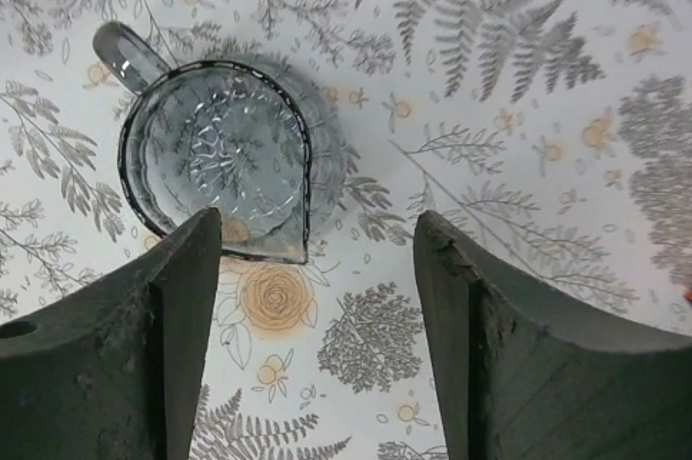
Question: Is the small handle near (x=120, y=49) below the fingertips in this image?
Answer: No.

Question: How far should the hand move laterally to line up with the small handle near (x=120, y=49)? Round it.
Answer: Left 0.08 m.

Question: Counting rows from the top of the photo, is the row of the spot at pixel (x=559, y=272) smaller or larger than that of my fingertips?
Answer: Larger.

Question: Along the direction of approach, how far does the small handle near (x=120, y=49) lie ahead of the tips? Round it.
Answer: 0.10 m.

